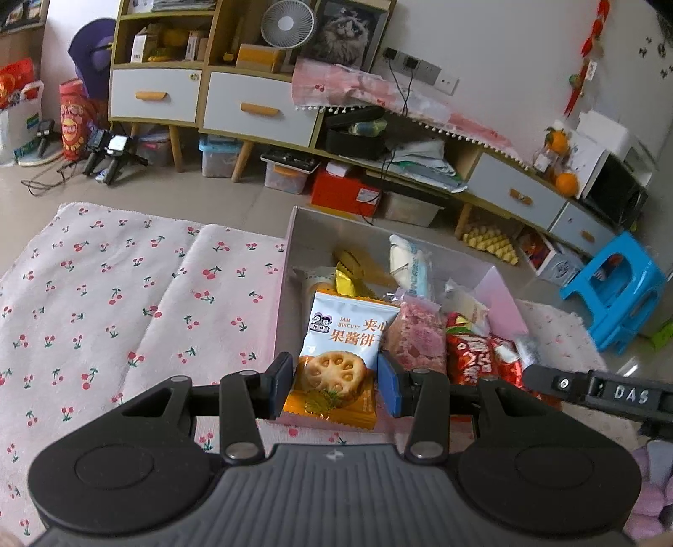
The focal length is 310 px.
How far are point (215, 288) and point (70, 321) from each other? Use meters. 0.134
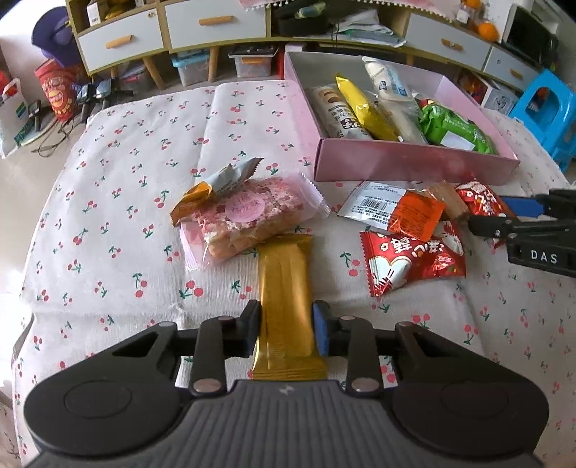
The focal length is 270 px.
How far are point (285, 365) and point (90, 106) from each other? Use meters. 1.254
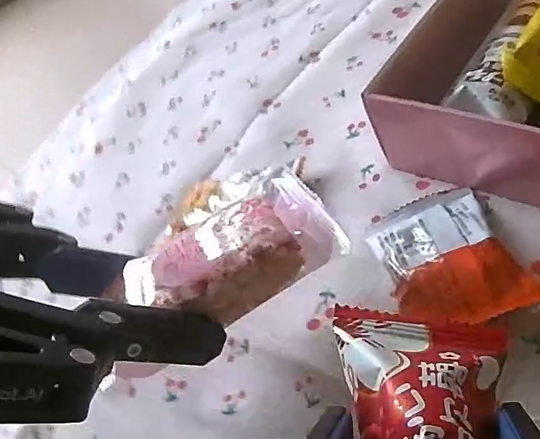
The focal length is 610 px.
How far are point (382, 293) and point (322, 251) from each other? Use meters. 0.050
